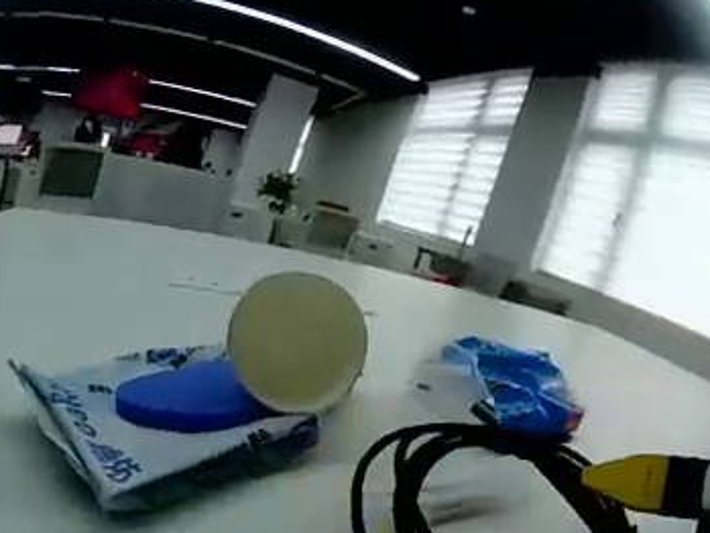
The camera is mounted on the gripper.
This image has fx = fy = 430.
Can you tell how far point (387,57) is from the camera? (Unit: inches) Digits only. 169.7
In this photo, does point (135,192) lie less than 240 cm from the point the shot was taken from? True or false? true
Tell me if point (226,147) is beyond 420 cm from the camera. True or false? true
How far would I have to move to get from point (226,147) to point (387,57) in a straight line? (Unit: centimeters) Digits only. 268.9
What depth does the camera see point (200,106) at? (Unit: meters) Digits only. 5.569
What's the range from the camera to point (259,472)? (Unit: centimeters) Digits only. 18.7
